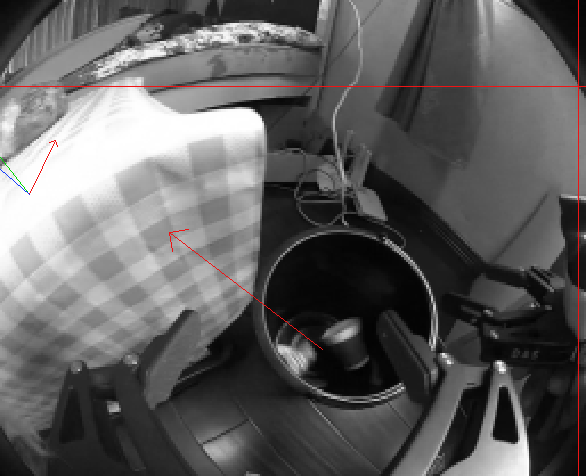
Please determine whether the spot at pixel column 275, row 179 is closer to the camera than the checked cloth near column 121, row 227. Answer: no
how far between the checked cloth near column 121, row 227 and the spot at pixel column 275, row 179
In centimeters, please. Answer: roughly 69.6 centimeters
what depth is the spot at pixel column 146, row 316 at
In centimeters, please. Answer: roughly 11.7 centimeters
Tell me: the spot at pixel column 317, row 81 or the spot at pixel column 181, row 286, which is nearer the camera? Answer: the spot at pixel column 181, row 286
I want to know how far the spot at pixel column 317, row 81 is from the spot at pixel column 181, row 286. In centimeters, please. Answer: roughly 94.3 centimeters
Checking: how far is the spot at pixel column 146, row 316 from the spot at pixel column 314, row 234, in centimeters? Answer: roughly 23.3 centimeters
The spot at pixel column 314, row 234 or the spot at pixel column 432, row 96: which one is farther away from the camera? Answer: the spot at pixel column 432, row 96
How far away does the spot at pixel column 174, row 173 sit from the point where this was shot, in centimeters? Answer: roughly 7.4 centimeters
